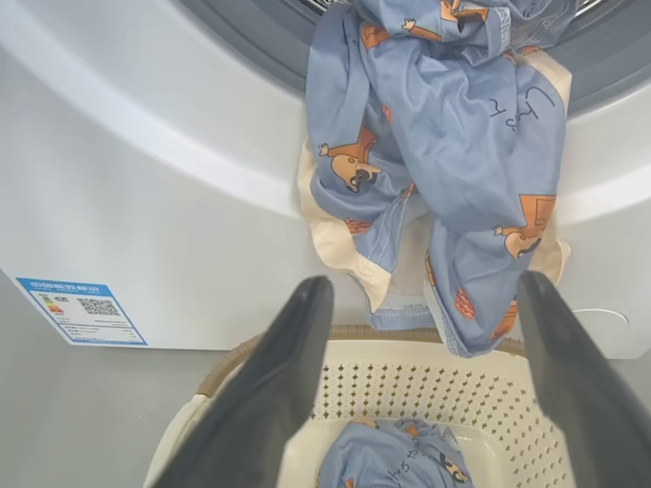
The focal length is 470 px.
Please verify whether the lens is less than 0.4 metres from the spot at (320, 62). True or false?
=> True.
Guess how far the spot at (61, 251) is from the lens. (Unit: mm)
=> 366
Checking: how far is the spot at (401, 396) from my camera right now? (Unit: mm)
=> 431
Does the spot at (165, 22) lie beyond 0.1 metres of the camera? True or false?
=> True.
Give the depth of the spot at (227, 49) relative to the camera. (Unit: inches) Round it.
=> 10
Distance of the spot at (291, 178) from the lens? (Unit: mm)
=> 308
